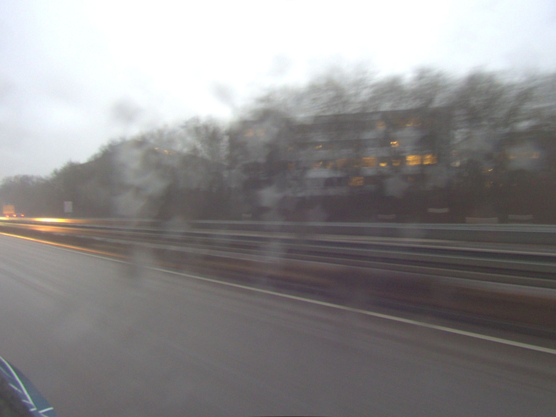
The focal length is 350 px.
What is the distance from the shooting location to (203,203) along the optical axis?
3819cm

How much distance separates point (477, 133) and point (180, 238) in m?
22.6

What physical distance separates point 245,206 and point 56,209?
4396cm

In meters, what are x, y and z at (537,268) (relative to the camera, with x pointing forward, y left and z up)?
(4.48, -3.46, -0.77)

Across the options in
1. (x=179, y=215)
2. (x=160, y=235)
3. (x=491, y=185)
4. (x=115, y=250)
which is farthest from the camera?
(x=179, y=215)

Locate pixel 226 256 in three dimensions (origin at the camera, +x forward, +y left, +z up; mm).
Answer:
(10639, 1551, -1415)

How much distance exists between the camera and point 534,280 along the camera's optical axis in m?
4.44

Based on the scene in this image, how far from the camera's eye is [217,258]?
35.5 ft

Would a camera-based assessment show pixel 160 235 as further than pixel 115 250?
No

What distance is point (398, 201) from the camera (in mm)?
26433

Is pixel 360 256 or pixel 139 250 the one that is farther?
pixel 139 250

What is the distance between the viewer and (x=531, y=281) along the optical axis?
447 cm

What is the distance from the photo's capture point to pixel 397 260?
5.82 metres

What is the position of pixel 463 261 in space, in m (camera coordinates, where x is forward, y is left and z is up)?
(5.09, -2.79, -0.77)

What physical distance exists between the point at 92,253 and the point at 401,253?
12.2 metres

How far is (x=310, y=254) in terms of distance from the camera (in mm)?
7098

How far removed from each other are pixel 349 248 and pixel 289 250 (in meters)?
1.25

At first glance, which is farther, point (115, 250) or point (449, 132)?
point (449, 132)

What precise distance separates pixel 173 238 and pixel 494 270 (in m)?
8.54

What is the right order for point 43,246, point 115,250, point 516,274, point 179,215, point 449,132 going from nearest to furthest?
point 516,274
point 115,250
point 43,246
point 449,132
point 179,215

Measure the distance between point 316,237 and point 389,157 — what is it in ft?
65.5

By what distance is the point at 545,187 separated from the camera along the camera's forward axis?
77.4 feet

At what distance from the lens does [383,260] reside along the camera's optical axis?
6.01m
